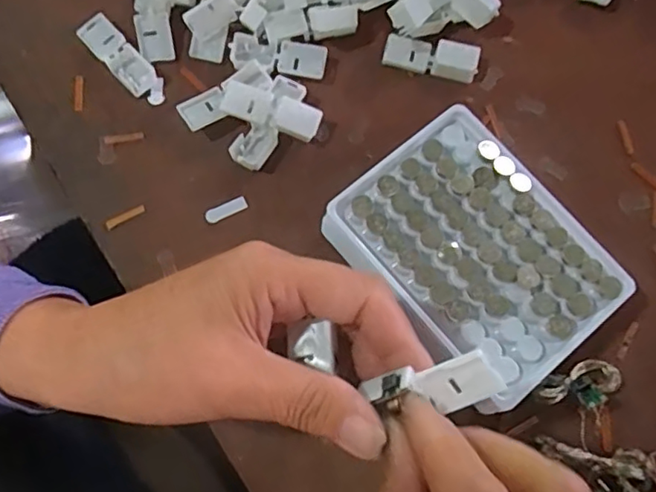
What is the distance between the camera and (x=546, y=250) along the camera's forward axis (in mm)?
296

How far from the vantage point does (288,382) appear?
0.714ft

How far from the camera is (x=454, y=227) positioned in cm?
29.8

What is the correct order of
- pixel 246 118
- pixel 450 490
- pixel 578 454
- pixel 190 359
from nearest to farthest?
pixel 450 490, pixel 190 359, pixel 578 454, pixel 246 118

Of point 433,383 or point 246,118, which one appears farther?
point 246,118

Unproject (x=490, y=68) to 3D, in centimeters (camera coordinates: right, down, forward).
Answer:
(9.8, -10.8, 35.7)

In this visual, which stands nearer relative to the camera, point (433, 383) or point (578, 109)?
point (433, 383)

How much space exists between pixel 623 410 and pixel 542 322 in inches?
2.92

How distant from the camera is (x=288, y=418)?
0.216 metres

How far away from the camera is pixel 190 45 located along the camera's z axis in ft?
1.160

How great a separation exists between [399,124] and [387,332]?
0.530 feet

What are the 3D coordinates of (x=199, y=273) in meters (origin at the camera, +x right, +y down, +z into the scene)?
(-0.049, 0.011, 0.224)

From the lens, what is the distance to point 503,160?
0.999ft

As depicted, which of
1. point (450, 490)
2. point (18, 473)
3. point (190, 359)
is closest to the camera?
point (450, 490)

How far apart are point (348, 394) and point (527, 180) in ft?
0.503

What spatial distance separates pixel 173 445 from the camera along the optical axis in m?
0.424

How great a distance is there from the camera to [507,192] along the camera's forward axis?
0.303 metres

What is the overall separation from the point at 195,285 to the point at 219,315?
0.048 feet

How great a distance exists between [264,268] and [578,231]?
0.555ft

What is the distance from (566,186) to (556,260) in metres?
0.066

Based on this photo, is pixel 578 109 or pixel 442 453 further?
pixel 578 109

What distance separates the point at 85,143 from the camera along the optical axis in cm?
34.4

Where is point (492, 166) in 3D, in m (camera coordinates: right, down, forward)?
(0.085, -0.041, 0.306)
